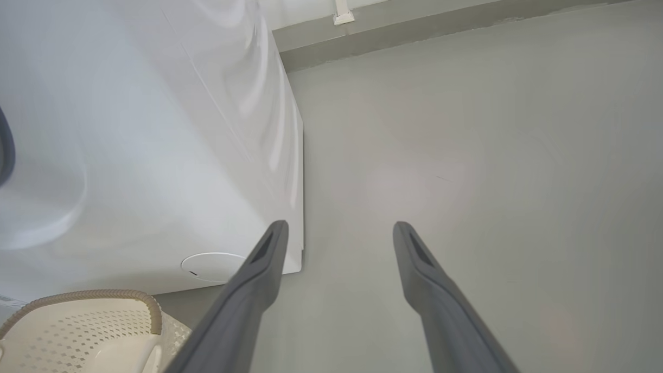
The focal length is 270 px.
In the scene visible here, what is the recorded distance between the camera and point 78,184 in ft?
0.880

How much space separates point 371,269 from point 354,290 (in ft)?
0.153

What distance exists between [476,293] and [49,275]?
0.643m

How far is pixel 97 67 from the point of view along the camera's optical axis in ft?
0.577

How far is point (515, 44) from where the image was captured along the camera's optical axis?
2.741ft

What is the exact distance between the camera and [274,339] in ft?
1.301

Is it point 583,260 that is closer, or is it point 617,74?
point 583,260

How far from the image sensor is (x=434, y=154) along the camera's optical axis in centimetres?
59.4

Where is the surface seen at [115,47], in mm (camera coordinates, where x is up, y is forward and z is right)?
(88, 169, -136)

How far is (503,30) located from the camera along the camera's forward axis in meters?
0.902

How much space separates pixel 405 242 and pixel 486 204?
46.9 centimetres

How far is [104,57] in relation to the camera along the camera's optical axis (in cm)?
17.2

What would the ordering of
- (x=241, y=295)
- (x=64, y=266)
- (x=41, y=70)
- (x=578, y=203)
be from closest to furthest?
(x=241, y=295) → (x=41, y=70) → (x=64, y=266) → (x=578, y=203)

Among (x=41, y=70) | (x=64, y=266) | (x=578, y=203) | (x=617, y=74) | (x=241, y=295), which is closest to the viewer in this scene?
(x=241, y=295)

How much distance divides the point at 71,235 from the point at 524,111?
2.845 ft

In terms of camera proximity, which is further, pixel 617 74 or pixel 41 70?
pixel 617 74

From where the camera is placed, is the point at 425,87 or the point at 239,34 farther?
the point at 425,87

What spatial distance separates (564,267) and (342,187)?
1.336ft

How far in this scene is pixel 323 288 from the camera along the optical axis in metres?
0.437

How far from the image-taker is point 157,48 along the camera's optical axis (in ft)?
0.619

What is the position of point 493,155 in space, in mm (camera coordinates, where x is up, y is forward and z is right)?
(65, 559, 342)

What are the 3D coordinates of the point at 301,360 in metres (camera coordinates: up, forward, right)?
(-0.256, 0.368, -0.045)

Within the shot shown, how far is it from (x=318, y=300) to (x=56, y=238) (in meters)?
0.359
